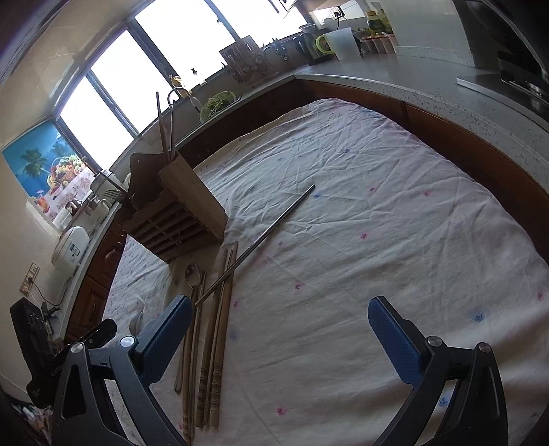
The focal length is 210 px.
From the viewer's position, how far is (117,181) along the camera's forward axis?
1.454 meters

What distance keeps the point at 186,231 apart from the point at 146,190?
0.092 metres

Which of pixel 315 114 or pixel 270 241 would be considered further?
pixel 315 114

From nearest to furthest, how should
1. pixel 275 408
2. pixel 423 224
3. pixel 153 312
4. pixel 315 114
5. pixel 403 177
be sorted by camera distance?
pixel 275 408 < pixel 423 224 < pixel 403 177 < pixel 153 312 < pixel 315 114

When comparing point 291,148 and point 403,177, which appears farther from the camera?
point 291,148

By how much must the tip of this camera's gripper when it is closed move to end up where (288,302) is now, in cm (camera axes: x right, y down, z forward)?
(0.8, 2.8, 6.7)

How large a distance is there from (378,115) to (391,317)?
1.303ft

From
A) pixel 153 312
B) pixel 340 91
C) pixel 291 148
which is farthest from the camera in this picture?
pixel 340 91

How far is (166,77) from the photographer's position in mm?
1288

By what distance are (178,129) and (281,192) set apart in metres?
1.703

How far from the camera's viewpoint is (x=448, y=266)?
13.4 cm

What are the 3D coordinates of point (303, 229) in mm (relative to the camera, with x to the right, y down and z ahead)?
(29, -8, 246)

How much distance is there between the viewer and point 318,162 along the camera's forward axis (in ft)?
1.043

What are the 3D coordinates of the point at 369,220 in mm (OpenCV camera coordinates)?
(94, -16, 207)

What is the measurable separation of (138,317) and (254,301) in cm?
25.9

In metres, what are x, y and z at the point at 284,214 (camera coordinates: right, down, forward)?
(0.007, -0.028, 0.275)

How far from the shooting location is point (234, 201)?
0.367 metres

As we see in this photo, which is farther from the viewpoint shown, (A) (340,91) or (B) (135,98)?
(B) (135,98)

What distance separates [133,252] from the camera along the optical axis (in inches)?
19.92

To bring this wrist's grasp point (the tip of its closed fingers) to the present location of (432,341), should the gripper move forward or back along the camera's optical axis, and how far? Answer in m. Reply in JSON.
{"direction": "back", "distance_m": 0.069}

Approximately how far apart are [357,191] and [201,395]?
11.52 inches

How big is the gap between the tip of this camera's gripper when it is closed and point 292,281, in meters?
0.081

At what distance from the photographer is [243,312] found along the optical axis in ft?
0.700

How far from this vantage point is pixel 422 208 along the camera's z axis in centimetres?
17.9

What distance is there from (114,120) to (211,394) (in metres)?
2.430

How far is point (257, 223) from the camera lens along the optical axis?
29.6cm

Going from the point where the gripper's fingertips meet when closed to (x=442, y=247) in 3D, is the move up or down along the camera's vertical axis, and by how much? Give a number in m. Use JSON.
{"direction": "up", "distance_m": 0.026}
